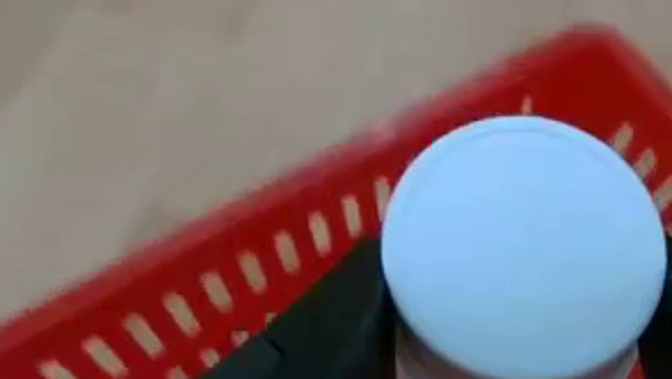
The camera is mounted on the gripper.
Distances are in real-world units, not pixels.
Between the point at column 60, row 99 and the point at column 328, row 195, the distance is 10.3 cm.
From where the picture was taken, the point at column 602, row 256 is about 8.6 cm away.
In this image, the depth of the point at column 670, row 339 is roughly 8.4 cm.
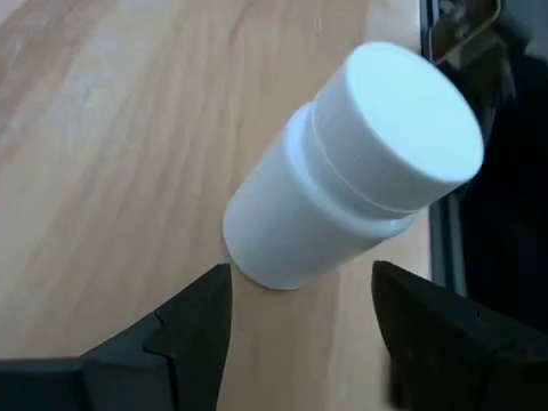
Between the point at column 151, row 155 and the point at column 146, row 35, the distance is 6.0 cm.
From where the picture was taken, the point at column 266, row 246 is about 10.9 cm away.
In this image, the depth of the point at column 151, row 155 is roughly 13.4 cm.
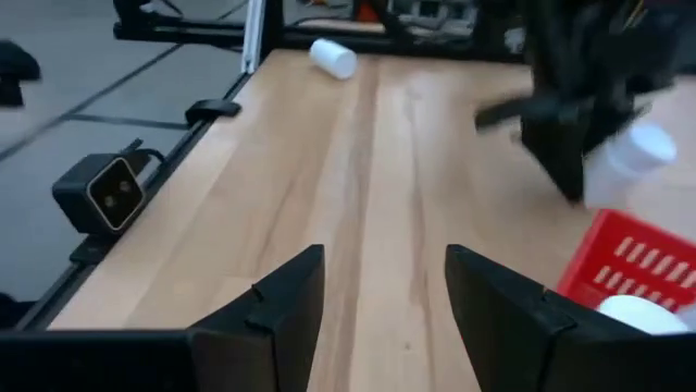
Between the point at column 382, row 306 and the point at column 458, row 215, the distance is 11.5 cm.
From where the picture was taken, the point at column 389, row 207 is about 30.4 cm away.
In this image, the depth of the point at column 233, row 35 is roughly 59.8 cm.
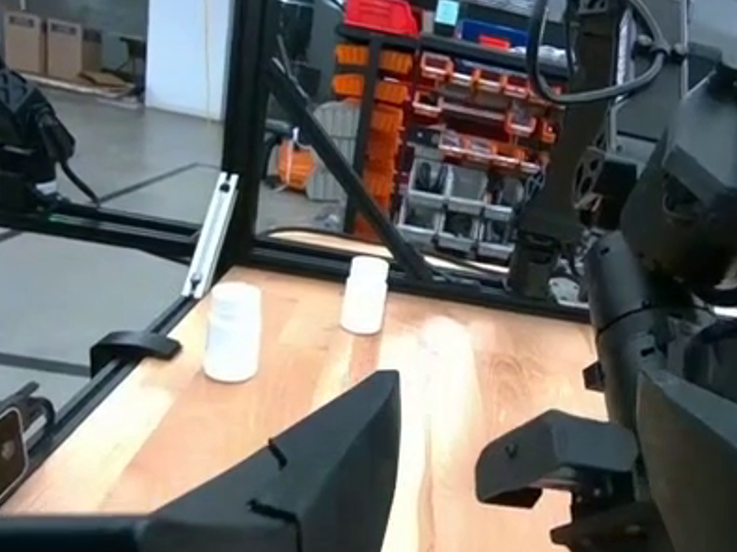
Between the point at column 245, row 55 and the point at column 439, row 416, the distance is 43.2 cm.
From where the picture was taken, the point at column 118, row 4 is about 552.3 cm away.
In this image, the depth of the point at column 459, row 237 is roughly 236.7 cm.
